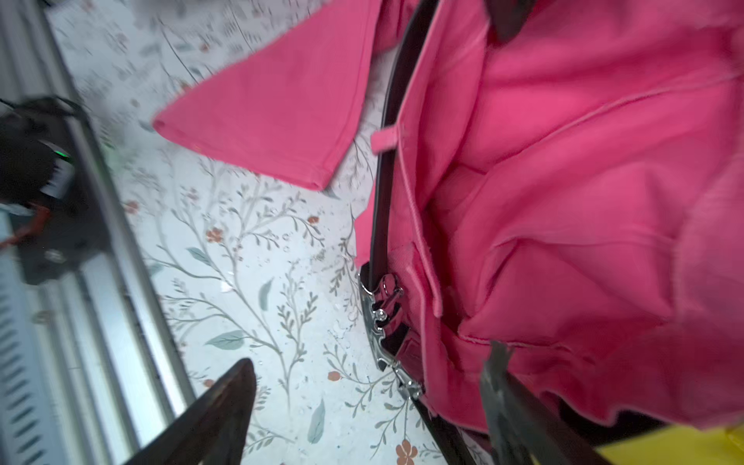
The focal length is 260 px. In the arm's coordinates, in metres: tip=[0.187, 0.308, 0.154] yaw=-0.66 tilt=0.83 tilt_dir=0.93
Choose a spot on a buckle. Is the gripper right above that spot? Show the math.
Buckle: at (378, 310)
Spot straight below the gripper: (372, 352)
Error right in the picture ≈ 0.003 m
Error up in the picture ≈ 0.027 m
Picture right, in the arm's axes = (cos(yaw), sin(yaw)) = (cos(-0.66), sin(-0.66)) = (0.790, -0.613)
Picture up, in the arm's axes = (-sin(yaw), cos(yaw)) = (0.613, 0.790)
Move = error right * picture right + error up * picture up = 0.003 * (0.790, -0.613) + 0.027 * (0.613, 0.790) = (0.019, 0.019) m
Target = tip + move = (0.187, 0.308) + (0.019, 0.019) = (0.206, 0.327) m
Length of the move = sqrt(0.019^2 + 0.019^2) = 0.027 m
Lined up (within 0.02 m)? 0.027 >= 0.02, so no
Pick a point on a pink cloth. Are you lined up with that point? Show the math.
Pink cloth: at (567, 243)
Spot straight below the gripper: (372, 352)
Error right in the picture ≈ 0.106 m
Error up in the picture ≈ 0.059 m
Picture right, in the arm's axes = (cos(yaw), sin(yaw)) = (cos(-0.66), sin(-0.66)) = (0.790, -0.613)
Picture up, in the arm's axes = (-sin(yaw), cos(yaw)) = (0.613, 0.790)
Move = error right * picture right + error up * picture up = 0.106 * (0.790, -0.613) + 0.059 * (0.613, 0.790) = (0.120, -0.018) m
Target = tip + move = (0.187, 0.308) + (0.120, -0.018) = (0.307, 0.290) m
Length of the move = sqrt(0.120^2 + (-0.018)^2) = 0.121 m
Lined up (within 0.02 m)? 0.121 >= 0.02, so no
